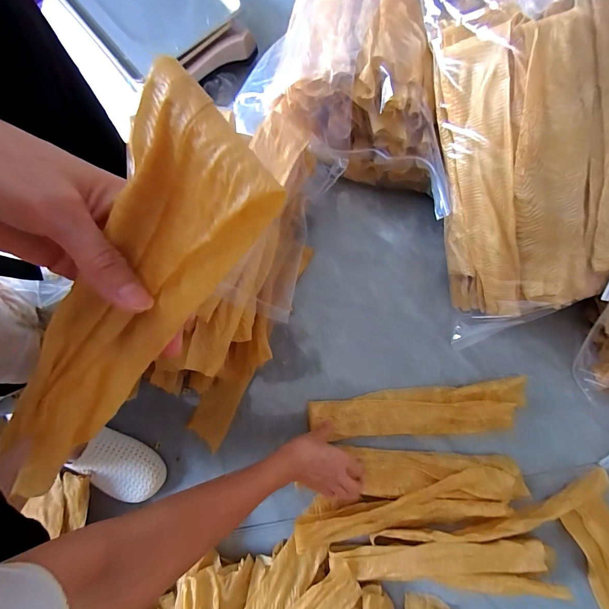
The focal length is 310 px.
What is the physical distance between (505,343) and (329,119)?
50.1cm

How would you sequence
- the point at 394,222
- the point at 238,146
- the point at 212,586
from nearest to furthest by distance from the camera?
the point at 238,146
the point at 212,586
the point at 394,222

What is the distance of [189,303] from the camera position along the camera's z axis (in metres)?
0.16

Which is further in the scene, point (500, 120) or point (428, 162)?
point (428, 162)

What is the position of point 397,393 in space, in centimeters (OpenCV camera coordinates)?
(16.7, 15.9, 53.9)

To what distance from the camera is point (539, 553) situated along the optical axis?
1.481ft

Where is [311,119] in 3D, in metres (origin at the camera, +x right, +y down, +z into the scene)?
(0.013, -0.301, 0.509)

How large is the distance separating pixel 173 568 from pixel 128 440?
12.27 inches

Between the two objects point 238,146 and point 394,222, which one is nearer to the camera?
point 238,146

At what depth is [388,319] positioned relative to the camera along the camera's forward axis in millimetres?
569

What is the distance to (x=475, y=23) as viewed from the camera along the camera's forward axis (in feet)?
1.24

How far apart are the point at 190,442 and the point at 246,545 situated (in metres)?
0.20

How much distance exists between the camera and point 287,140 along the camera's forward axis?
466 millimetres

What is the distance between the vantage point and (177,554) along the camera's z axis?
27.6cm

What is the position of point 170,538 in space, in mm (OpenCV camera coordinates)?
(-125, 218, 279)

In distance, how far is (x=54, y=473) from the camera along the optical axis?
0.25m

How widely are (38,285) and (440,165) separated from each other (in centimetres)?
72.5

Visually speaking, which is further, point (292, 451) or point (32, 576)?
point (292, 451)

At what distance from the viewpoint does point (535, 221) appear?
1.349ft

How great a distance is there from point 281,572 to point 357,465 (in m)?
0.22

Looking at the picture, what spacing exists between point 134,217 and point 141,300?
0.137ft

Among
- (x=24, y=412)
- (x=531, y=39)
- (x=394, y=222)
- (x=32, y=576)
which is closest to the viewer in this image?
(x=32, y=576)

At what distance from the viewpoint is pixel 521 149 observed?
15.22 inches
